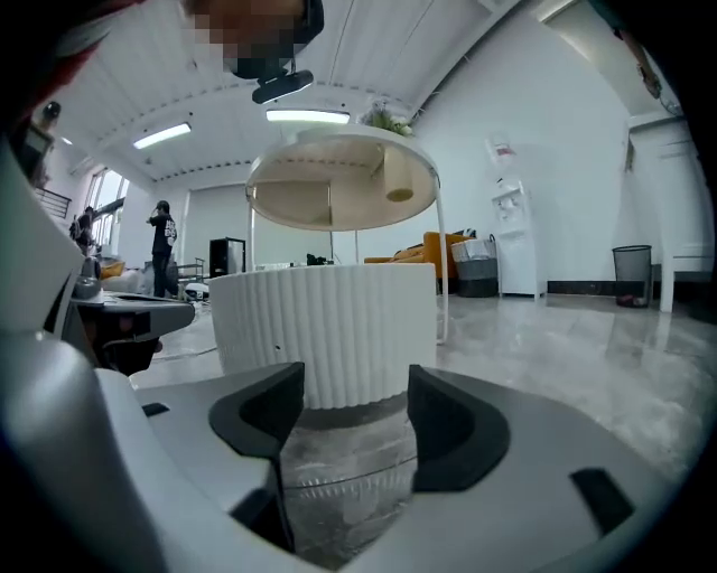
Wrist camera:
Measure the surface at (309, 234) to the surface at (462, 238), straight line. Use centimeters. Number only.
305.7

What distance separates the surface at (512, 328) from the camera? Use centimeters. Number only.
42.5

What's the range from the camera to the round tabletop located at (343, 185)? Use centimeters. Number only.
45.8

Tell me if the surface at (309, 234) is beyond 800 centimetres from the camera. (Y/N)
N

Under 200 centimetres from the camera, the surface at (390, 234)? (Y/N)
N

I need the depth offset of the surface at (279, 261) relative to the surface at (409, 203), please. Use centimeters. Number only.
287.1

